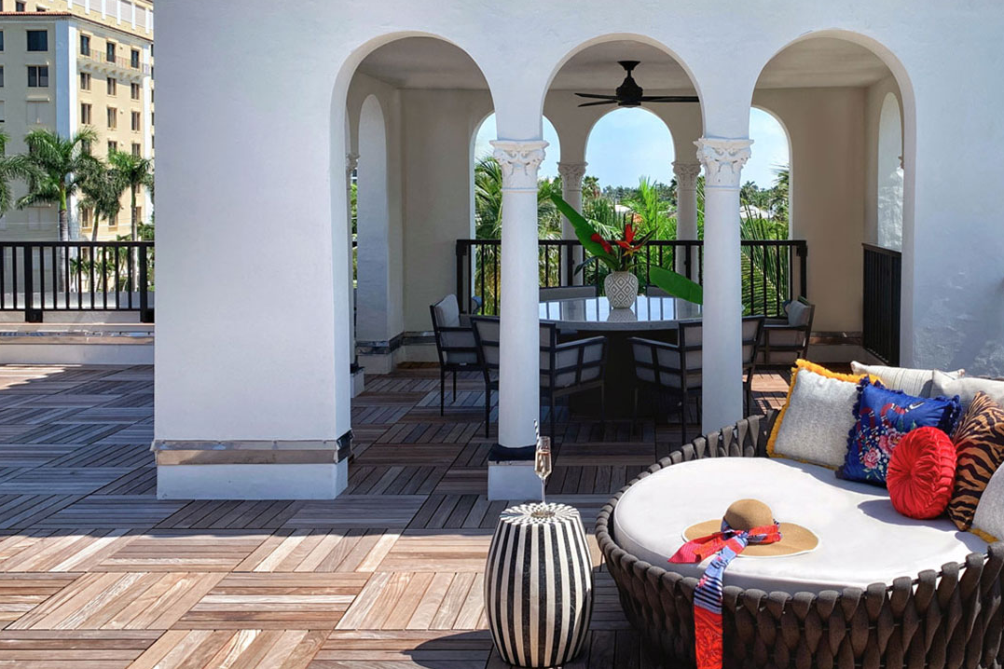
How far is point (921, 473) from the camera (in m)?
3.338
